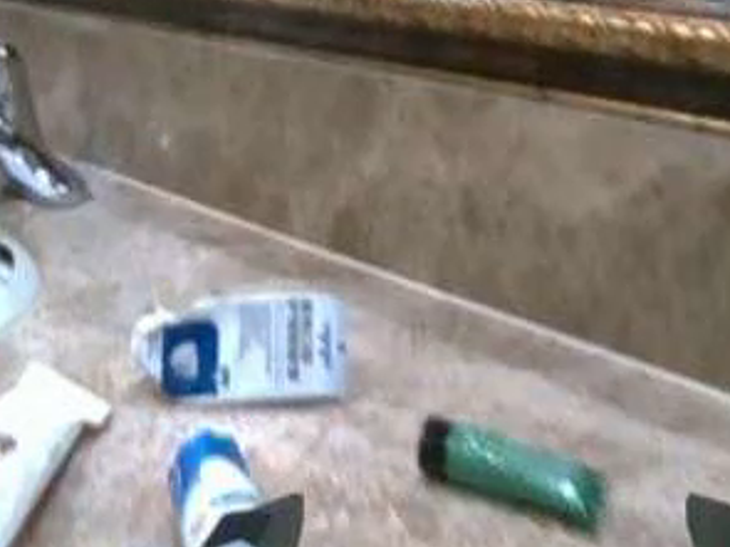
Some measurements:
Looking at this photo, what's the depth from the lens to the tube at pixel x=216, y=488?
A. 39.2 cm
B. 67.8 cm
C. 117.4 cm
A

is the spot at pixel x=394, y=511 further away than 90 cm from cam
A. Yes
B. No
B

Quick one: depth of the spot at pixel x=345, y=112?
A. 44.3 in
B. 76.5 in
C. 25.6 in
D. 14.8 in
C

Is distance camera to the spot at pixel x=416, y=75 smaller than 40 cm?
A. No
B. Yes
A

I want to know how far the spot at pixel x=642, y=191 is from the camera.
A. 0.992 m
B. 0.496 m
B

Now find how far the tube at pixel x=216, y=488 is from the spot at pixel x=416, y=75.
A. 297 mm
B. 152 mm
A

